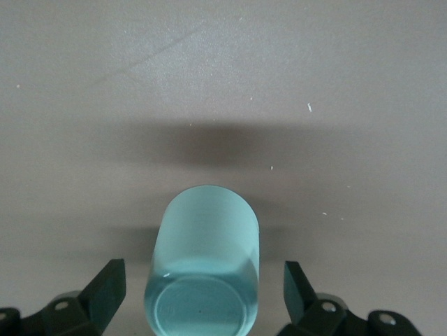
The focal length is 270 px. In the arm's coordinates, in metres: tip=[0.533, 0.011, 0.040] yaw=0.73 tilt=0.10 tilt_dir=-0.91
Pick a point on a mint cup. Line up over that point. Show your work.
Mint cup: at (202, 259)
Going straight down, the gripper lands at: (207, 267)
Error right in the picture ≈ 0.001 m
Error up in the picture ≈ 0.030 m
Picture right, in the arm's axes = (cos(yaw), sin(yaw)) = (cos(0.73), sin(0.73)) = (0.745, 0.667)
Picture up, in the arm's axes = (-sin(yaw), cos(yaw)) = (-0.667, 0.745)
Move = error right × picture right + error up × picture up = 0.001 × (0.745, 0.667) + 0.030 × (-0.667, 0.745) = (-0.019, 0.023) m
Goal = tip + move = (0.533, 0.011) + (-0.019, 0.023) = (0.514, 0.034) m
Distance to move = √((-0.019)² + 0.023²) = 0.030 m
Lined up to begin with (within 0.02 m)? 0.030 ≥ 0.02, so no
